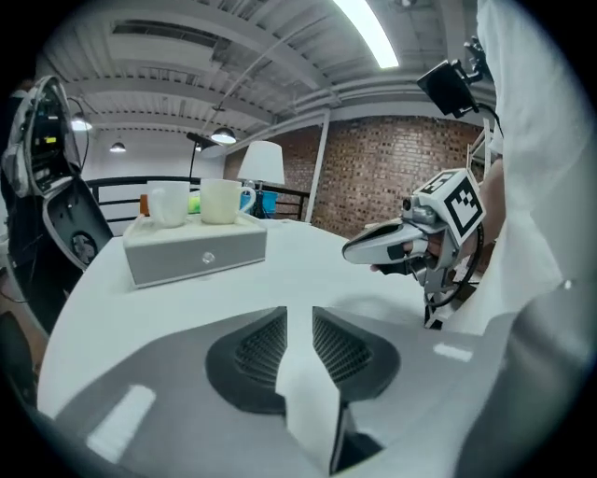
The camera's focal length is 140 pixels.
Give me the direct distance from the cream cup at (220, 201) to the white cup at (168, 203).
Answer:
Best guess: 0.09 metres.
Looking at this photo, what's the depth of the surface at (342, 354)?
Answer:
0.07 metres from the camera.
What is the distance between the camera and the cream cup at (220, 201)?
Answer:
0.24 metres, roughly.
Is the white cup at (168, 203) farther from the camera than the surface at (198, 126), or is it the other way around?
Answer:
It would be the surface at (198, 126).
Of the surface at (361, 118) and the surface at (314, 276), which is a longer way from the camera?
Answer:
It would be the surface at (361, 118).
